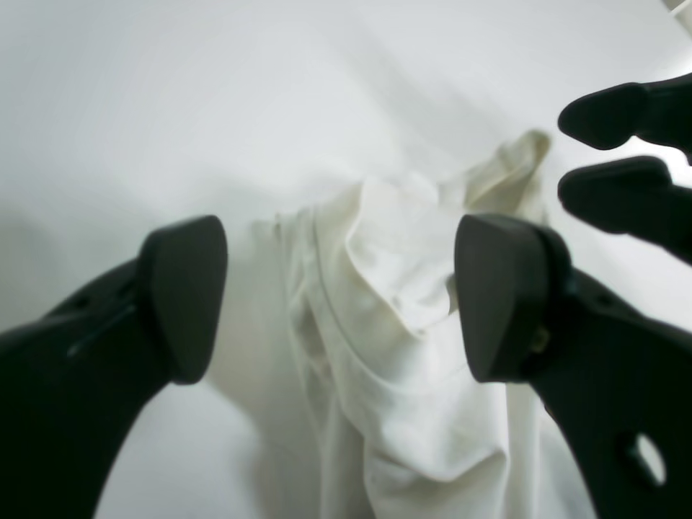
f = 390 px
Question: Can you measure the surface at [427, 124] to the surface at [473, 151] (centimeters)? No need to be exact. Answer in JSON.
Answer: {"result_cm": 4}

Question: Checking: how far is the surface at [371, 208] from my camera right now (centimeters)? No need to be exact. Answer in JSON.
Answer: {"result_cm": 26}

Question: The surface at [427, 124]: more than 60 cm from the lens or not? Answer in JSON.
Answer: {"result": false}

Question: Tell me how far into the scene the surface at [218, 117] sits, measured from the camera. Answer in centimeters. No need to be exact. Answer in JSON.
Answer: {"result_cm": 26}

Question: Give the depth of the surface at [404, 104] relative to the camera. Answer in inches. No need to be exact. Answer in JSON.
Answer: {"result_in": 12}

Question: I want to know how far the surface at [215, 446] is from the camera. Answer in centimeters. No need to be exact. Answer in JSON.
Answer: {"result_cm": 19}

